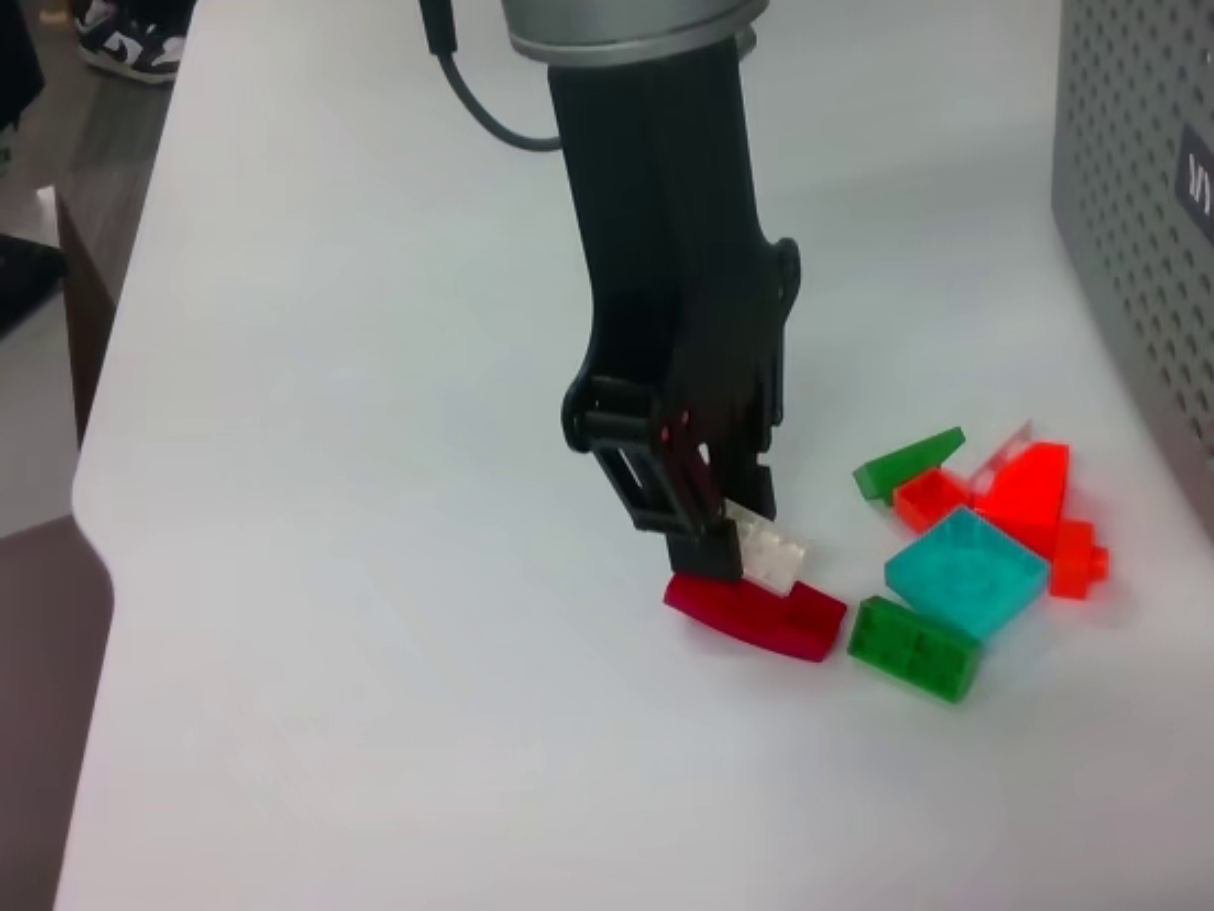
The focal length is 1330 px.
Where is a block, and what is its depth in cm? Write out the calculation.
Pixel: (924, 652)
Edges: (855, 620), (973, 675)
Size in the image = √((973 − 855)² + (675 − 620)²) = 130 px
Physical size ≈ 3.4 cm
Depth = focal length × physical size / size in the image = 1330 × 3.4 / 130 = 34.8 cm
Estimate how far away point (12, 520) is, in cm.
74.3
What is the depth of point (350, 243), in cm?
53.6
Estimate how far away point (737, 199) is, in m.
0.304
